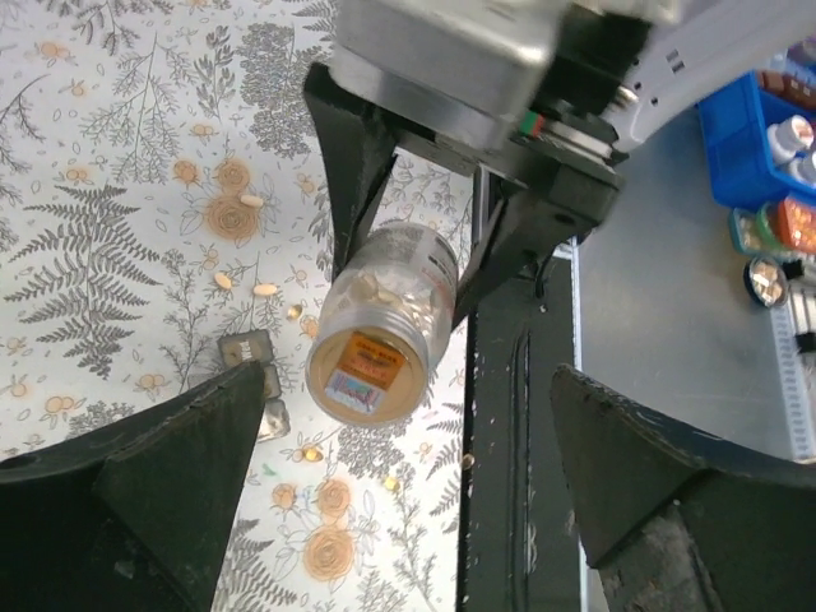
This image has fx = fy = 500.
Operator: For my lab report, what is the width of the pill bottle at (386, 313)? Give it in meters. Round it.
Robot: around 0.05 meters
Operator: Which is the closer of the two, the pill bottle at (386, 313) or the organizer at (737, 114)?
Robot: the pill bottle
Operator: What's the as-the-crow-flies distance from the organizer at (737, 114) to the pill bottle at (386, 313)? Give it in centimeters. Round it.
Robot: around 74 centimeters
